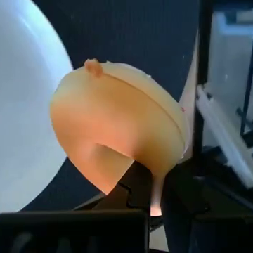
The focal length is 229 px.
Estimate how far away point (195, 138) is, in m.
0.319
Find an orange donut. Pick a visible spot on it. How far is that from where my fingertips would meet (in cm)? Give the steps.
Where the fingertips would meet: at (159, 168), depth ~ 11.0 cm
Orange donut: at (119, 130), depth ~ 9.3 cm
Forward = object depth - fingertip depth = 9.3 - 11.0 = -1.7 cm
Right of the fingertips ~ -1.8 cm
Down from the fingertips ~ -1.8 cm
Total distance = sqrt(forward**2 + right**2 + down**2) = sqrt((-1.7)**2 + (-1.8)**2 + (-1.8)**2) = 3.1 cm
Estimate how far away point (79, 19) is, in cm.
19.2
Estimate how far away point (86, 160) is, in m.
0.126
